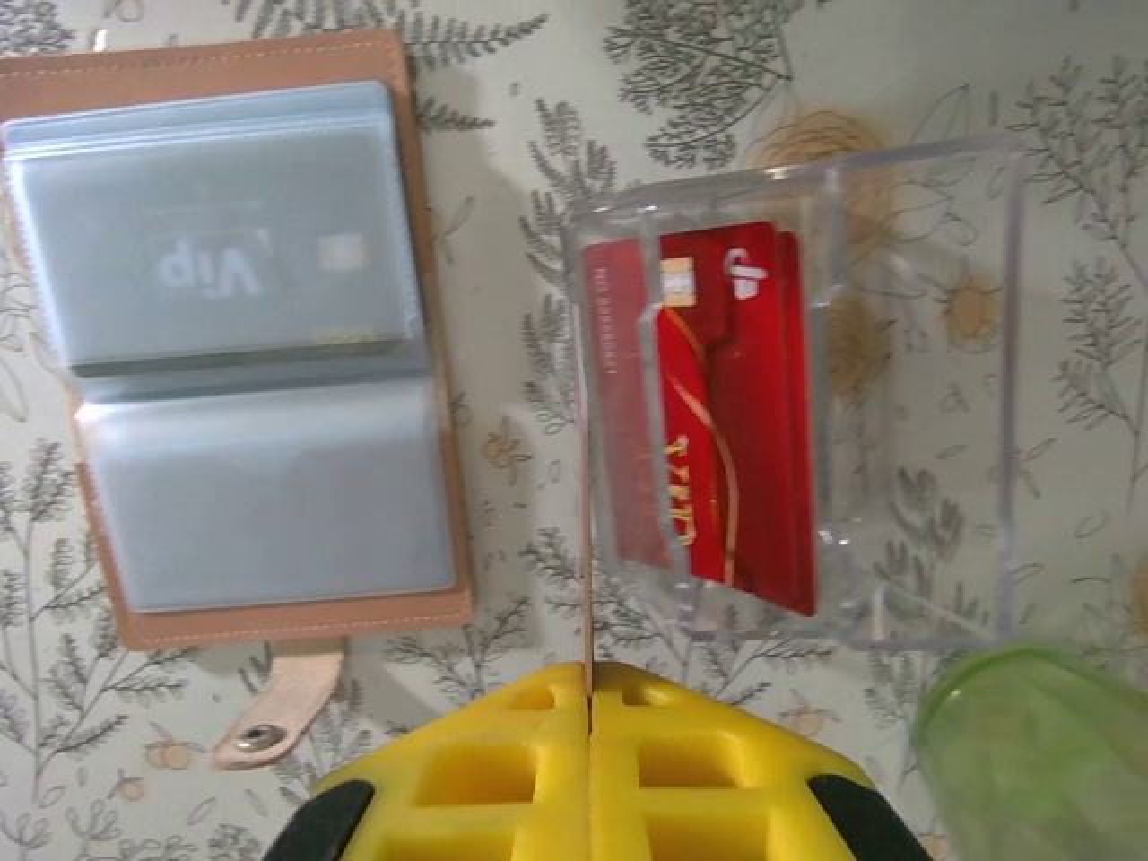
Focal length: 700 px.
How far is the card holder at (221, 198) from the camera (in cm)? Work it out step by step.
True span: about 15.8 cm
Edges: (199, 48), (271, 639)
Span in pixels = sqrt((271 - 199)^2 + (639 - 48)^2) = 595 px
Distance = focal length * true span / span in pixels = 700 * 15.8 / 595 = 18.6 cm
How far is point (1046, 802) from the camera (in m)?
0.161
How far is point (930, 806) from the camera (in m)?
0.231
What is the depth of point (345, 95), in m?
0.167
